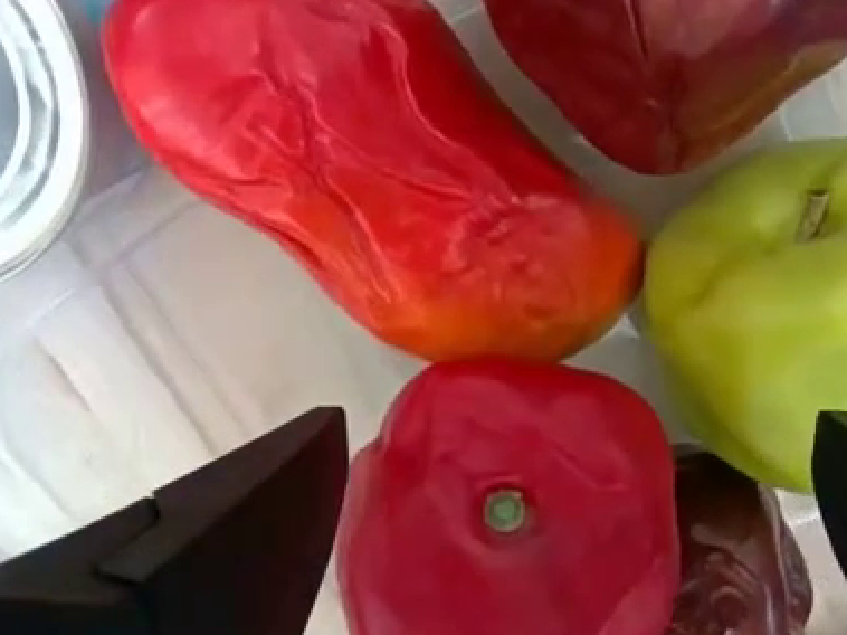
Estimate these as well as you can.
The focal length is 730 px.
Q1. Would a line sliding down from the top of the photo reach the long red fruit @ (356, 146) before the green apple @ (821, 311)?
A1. Yes

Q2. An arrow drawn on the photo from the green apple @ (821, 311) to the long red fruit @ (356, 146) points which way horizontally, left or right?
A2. Left

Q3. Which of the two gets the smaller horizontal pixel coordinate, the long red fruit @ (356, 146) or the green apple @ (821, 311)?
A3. The long red fruit

